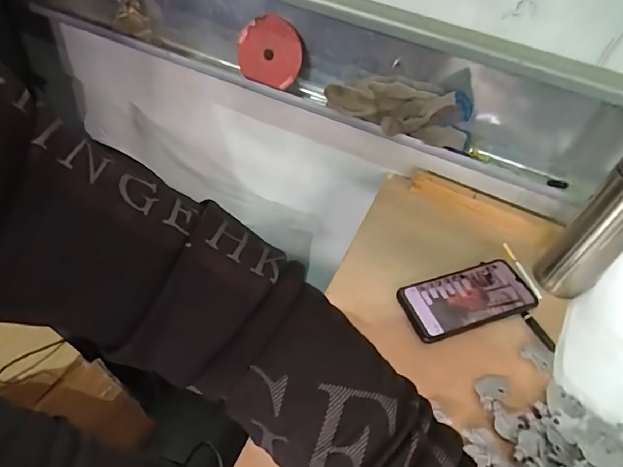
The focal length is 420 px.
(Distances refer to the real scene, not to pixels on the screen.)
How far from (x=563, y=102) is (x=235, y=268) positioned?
996mm

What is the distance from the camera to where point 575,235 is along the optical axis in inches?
21.16

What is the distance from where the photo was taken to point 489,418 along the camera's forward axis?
0.435 meters

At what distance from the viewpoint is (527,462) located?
1.313 ft

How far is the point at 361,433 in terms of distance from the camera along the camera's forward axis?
20.6cm

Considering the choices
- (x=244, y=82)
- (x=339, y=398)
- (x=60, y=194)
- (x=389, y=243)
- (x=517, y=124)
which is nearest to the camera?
(x=60, y=194)

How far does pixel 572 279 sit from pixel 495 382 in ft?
0.644

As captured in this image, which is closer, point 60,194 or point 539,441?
point 60,194

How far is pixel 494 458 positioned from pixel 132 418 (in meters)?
0.462

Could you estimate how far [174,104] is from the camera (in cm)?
76.0

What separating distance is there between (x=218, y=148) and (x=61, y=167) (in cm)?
64.1

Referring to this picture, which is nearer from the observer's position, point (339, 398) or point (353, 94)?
point (339, 398)

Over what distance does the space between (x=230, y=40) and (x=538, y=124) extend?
2.517 ft

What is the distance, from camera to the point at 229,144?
79.3 cm

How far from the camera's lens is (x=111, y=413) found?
58.7 cm

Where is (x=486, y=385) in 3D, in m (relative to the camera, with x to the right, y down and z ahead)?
(0.189, 0.163, 0.456)

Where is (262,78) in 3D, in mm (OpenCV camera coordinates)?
(-76, -244, 666)

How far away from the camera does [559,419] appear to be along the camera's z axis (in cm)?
43.1

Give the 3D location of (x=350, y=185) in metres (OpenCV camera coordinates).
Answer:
(0.071, -0.085, 0.756)

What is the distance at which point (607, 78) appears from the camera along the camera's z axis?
0.461m

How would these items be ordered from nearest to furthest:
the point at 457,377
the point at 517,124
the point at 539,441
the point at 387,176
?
1. the point at 539,441
2. the point at 457,377
3. the point at 387,176
4. the point at 517,124

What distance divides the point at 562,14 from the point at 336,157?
0.370 m
